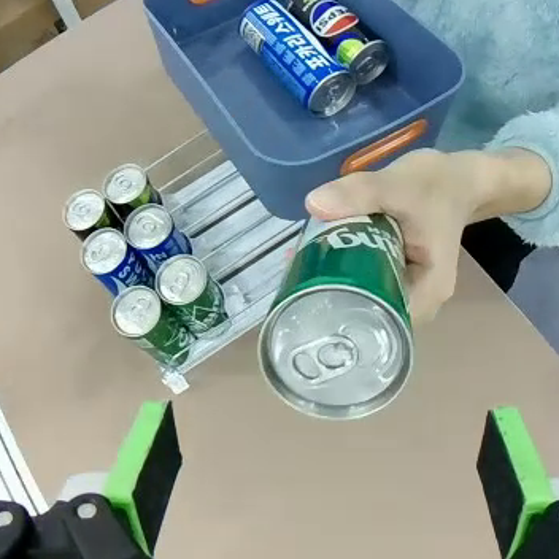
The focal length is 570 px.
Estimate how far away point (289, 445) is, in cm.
60.8
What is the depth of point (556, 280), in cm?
160.9
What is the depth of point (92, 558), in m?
0.08
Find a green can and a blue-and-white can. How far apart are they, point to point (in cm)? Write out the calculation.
Green can: at (142, 319), depth: about 52.7 cm
Blue-and-white can: at (286, 46), depth: about 49.3 cm
Difference in the image plane: about 28.7 cm
Depth difference = 52.7 - 49.3 = 3.4 cm
Total distance = sqrt(difference in the image plane^2 + depth difference^2) = sqrt(28.7^2 + 3.4^2) = 28.9 cm
